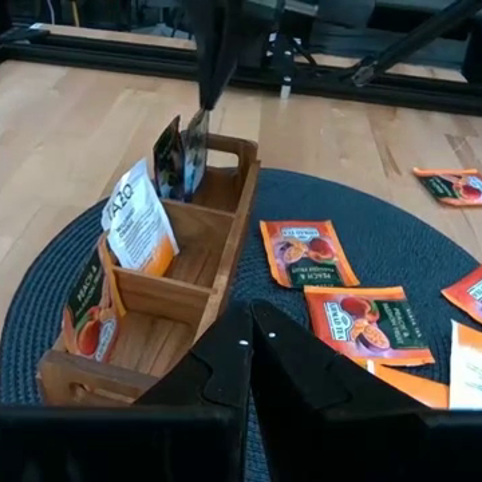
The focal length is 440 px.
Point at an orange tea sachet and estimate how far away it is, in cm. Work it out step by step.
Pixel: (308, 263)
Edges: (267, 254), (344, 254)
Span in the image = 344 - 267 = 77 px
True span: about 6.5 cm
Depth = focal length * true span / span in the image = 440 * 6.5 / 77 = 37.1 cm
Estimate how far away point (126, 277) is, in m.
0.271
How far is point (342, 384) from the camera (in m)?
0.064
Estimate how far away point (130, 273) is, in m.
0.267
